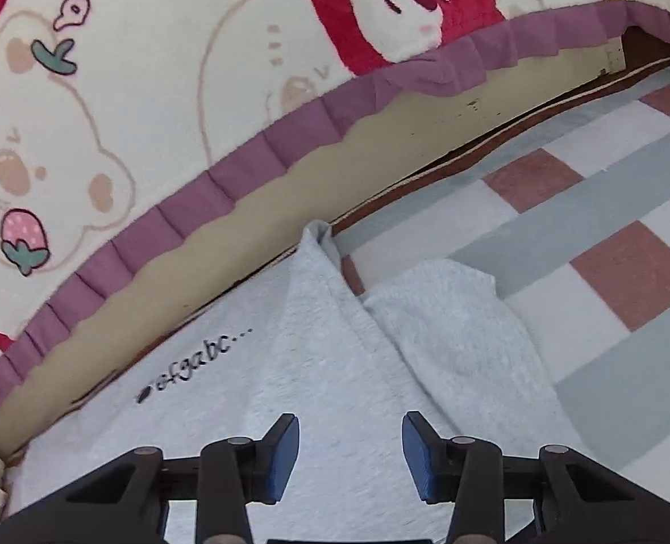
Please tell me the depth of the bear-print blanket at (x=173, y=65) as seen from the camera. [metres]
0.301 m
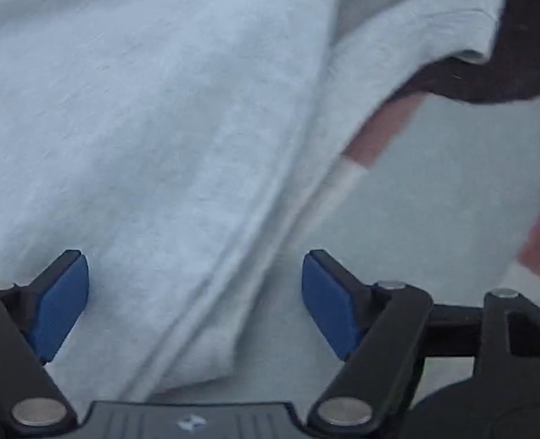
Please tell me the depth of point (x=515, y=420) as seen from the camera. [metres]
0.062 m
